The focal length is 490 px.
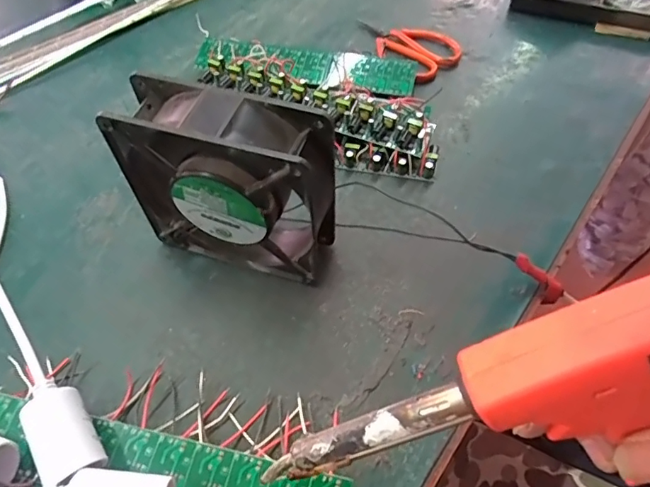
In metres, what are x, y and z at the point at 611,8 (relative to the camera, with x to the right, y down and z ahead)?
(0.293, -0.241, 0.503)

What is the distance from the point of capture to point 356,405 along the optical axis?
0.283 m

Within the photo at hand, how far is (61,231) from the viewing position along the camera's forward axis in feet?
1.180

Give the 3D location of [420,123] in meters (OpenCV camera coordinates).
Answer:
(0.074, -0.094, 0.385)

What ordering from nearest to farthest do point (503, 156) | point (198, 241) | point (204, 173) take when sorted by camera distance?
1. point (204, 173)
2. point (198, 241)
3. point (503, 156)

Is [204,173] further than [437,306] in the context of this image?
No

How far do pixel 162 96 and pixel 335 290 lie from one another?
0.159 meters

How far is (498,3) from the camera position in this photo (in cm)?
53.4

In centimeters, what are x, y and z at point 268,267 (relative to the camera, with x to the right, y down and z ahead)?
(-3.8, 1.7, 33.5)

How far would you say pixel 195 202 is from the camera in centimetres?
29.1

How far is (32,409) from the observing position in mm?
243

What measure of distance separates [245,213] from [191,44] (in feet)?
0.980

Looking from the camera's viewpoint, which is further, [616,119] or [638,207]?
[638,207]

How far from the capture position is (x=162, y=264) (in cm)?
34.1

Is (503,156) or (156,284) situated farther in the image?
(503,156)

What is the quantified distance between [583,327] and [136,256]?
283 millimetres

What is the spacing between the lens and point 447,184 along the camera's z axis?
0.382m

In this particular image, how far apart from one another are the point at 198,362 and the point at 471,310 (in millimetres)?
178

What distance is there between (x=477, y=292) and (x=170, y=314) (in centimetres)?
20.4

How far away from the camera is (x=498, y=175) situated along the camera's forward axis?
1.265ft

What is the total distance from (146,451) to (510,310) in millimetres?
234

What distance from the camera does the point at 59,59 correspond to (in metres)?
0.485

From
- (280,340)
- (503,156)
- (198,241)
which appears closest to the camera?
(280,340)
